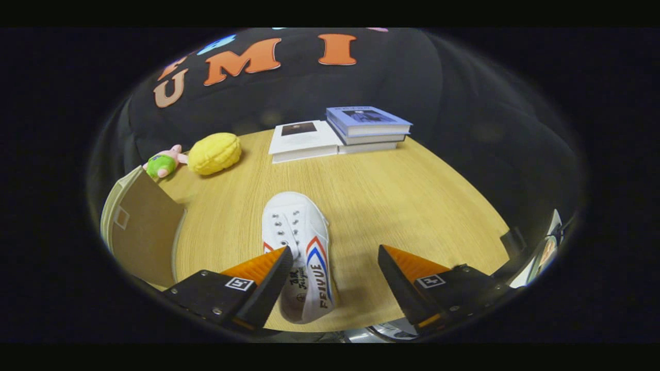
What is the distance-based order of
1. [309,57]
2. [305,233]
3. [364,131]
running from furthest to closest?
[309,57]
[364,131]
[305,233]

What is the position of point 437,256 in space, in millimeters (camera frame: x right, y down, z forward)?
(143, 103, 131)

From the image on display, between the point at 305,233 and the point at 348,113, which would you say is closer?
the point at 305,233

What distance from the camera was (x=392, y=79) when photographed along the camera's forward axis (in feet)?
1.559

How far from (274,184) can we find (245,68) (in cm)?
46.3

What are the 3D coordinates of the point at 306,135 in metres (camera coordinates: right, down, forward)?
(-0.059, -0.112, 0.345)

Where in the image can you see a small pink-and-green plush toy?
[163,164]

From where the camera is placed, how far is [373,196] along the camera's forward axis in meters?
0.217

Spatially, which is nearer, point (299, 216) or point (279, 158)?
point (299, 216)

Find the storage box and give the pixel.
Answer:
(141, 237)

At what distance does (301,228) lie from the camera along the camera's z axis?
0.463ft

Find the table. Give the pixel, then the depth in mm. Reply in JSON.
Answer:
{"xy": [412, 217], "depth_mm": 182}

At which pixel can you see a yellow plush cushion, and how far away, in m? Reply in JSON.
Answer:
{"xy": [214, 153], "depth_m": 0.236}

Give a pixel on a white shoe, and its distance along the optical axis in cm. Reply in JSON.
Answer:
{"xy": [302, 247], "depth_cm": 12.8}

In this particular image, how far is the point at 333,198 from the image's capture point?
8.54 inches

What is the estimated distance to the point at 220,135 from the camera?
0.269 meters

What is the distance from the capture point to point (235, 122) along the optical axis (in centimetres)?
45.9

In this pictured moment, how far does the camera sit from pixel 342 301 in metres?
0.110

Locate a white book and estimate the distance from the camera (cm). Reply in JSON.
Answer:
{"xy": [302, 139], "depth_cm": 32.2}

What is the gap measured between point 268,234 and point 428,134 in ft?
2.981

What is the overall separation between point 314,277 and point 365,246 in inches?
3.08

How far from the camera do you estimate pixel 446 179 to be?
9.42 inches

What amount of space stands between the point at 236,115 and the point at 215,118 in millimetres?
101
